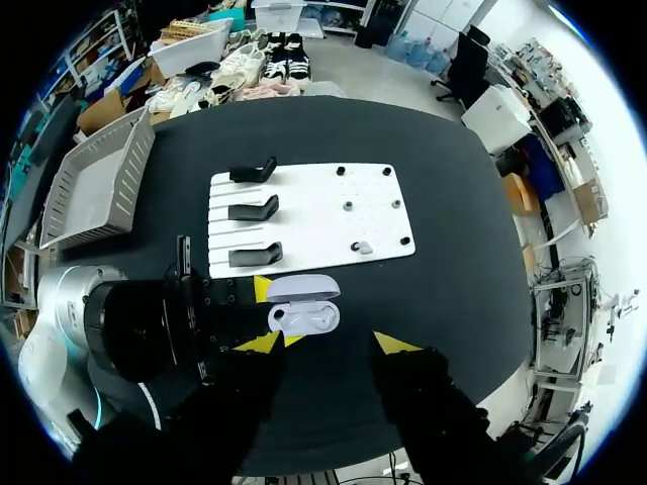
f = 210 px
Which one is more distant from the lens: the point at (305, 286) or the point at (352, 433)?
the point at (352, 433)

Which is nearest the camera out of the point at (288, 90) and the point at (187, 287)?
the point at (187, 287)

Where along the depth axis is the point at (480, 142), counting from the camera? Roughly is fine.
18 inches

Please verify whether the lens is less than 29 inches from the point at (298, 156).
yes

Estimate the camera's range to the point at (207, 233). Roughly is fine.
11 inches

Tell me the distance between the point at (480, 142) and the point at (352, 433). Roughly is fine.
30 inches

